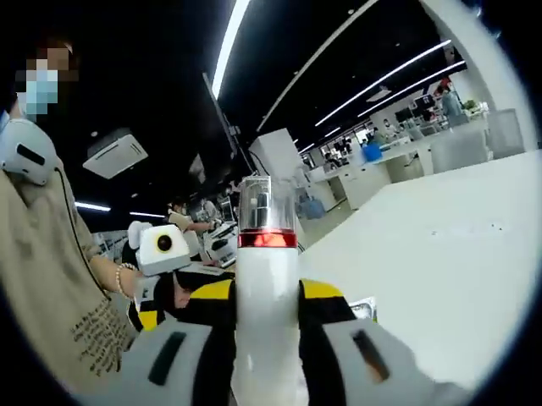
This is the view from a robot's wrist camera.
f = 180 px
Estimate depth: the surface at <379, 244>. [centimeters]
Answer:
46 cm
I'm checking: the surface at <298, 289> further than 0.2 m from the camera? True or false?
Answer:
false
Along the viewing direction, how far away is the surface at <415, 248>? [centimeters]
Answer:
34 cm
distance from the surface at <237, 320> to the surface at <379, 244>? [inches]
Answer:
21 in
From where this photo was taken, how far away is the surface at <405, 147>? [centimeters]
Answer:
205 cm
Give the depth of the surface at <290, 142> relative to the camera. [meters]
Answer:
5.06 m
